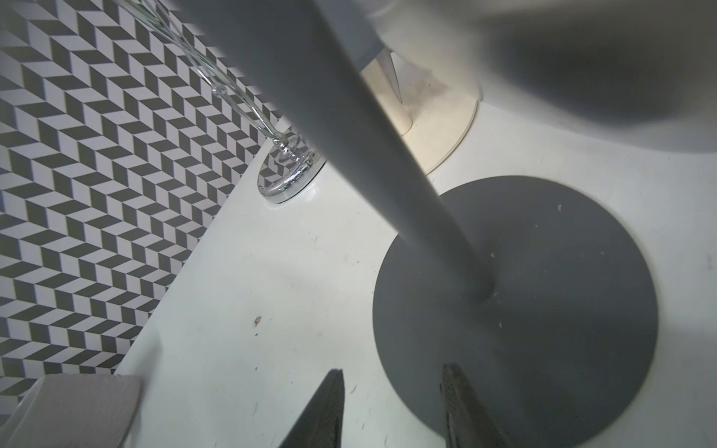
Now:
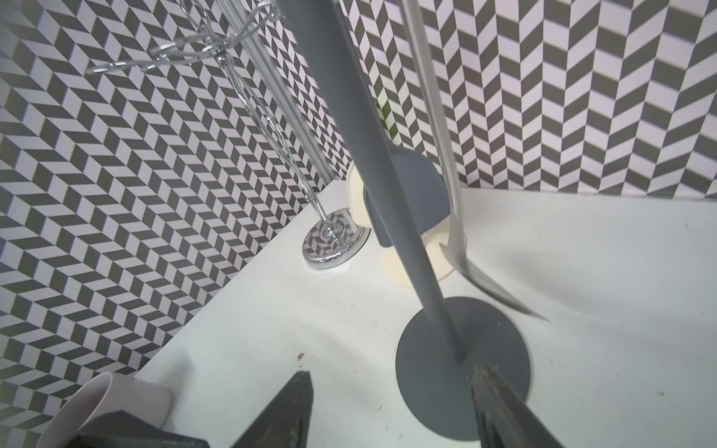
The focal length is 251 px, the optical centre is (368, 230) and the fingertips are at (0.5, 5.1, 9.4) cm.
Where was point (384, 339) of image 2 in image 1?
[358, 279]
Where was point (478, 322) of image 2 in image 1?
[515, 214]
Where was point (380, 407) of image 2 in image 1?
[354, 388]
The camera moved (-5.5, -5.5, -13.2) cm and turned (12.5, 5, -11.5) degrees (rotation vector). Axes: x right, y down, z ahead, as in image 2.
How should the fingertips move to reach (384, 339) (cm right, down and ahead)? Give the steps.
Match in image 1: (358, 279)
Lens distortion: small
Corrected for the turn = (358, 279) rotated by (-12.5, -5, 11.5) degrees = (318, 334)
Parallax in x = 318 − 384 = -66 px
Pixels from centre = 318 − 368 = -50 px
Depth = (focal length × move right − pixels from centre × move ahead) / parallax = (251 × (-5.5) − (-50) × (-13.2)) / (-66) = (-1380.5 − 660) / (-66) = -2040.5 / (-66) = 30.9 cm
Right of the camera ≈ 1.9 cm
Down from the camera ≈ 12.4 cm
Offset = (right, down, depth) − fingertips = (1.9, 12.4, 30.9) − (0.5, 5.1, 9.4) = (1.4, 7.3, 21.5) cm
Between the fingers? no
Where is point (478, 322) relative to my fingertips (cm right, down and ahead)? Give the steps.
Match in image 1: (515, 214)
Lens distortion: small, but non-square pixels can throw off triangulation
Estimated depth ≈ 28.7 cm
Right of the camera ≈ 12.5 cm
Down from the camera ≈ 9.7 cm
Offset = (right, down, depth) − fingertips = (12.5, 9.7, 28.7) − (0.5, 5.1, 9.4) = (12.0, 4.6, 19.3) cm
Between the fingers? no
